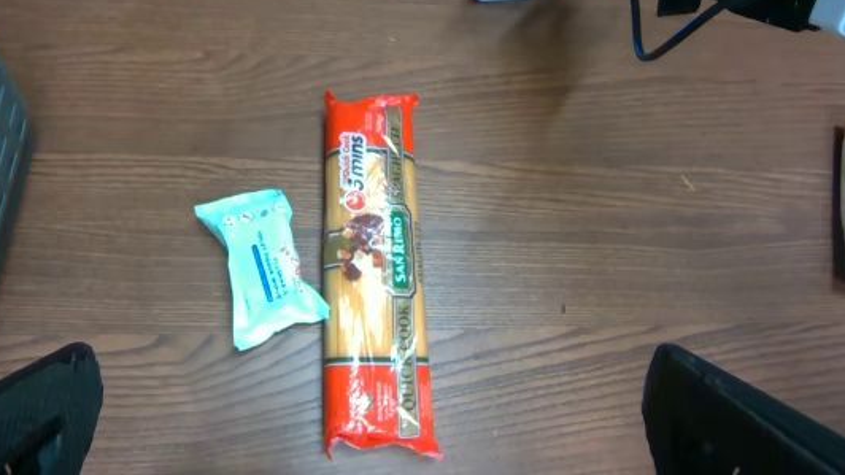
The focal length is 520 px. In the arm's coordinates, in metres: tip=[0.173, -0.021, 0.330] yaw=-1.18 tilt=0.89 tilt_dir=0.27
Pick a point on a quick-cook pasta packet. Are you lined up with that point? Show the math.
Quick-cook pasta packet: pixel (378, 390)
Spot straight below the gripper: (299, 413)
Offset right in the image ≈ 0.056 m
Offset up in the image ≈ 0.016 m
Image right, in the arm's axes = (cos(yaw), sin(yaw)) = (cos(-1.18), sin(-1.18)) = (0.381, -0.925)
Image up, in the arm's axes = (-sin(yaw), cos(yaw)) = (0.925, 0.381)
Move = offset right * image right + offset up * image up = 0.056 * (0.381, -0.925) + 0.016 * (0.925, 0.381) = (0.036, -0.046) m
Goal = tip + move = (0.173, -0.021) + (0.036, -0.046) = (0.209, -0.067) m
Length of the move = sqrt(0.036^2 + (-0.046)^2) = 0.058 m
Lined up (within 0.02 m)? 0.058 >= 0.02, so no
